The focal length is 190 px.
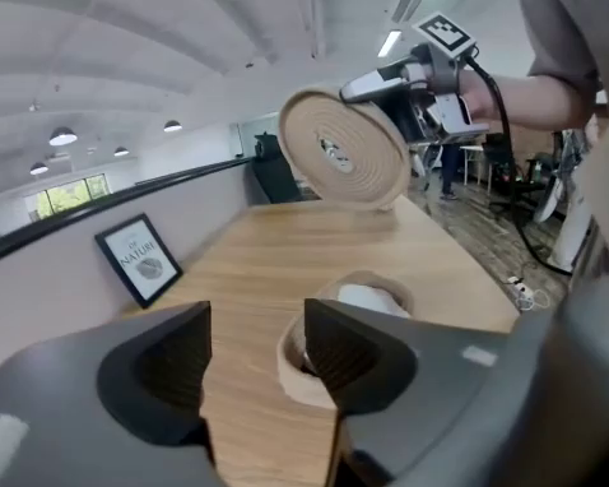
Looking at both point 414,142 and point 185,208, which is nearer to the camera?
point 414,142

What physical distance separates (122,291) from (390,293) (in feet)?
1.895

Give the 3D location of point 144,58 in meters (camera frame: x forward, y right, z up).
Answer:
(1.953, -3.191, 3.866)

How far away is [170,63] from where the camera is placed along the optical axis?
2533mm

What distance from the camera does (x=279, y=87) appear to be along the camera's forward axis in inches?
169.52

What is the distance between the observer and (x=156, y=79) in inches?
114.30

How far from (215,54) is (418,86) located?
561.9 cm

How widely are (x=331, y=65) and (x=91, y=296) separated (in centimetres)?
624.0

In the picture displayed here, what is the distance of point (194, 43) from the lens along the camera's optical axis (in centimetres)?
229.7

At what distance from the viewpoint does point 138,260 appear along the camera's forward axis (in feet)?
1.193

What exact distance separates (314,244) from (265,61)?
5987 mm

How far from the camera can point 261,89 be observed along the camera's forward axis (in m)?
4.327

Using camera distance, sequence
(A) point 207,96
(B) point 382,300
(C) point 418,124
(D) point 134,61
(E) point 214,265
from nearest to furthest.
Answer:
(C) point 418,124 < (B) point 382,300 < (E) point 214,265 < (D) point 134,61 < (A) point 207,96

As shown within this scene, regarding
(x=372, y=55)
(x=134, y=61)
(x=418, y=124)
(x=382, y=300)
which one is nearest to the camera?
(x=418, y=124)

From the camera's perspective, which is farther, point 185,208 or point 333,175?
point 185,208

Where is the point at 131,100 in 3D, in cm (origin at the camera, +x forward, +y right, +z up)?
(312.1, -483.6, 405.9)

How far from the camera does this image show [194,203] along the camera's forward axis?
0.618 m

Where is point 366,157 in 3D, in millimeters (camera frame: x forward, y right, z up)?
(267, 95, 123)

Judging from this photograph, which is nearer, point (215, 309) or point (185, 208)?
point (215, 309)

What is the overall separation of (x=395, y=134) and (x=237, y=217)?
808 mm

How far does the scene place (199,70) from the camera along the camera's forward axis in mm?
3370

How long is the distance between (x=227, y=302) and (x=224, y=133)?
20.575 feet

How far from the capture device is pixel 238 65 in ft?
12.655
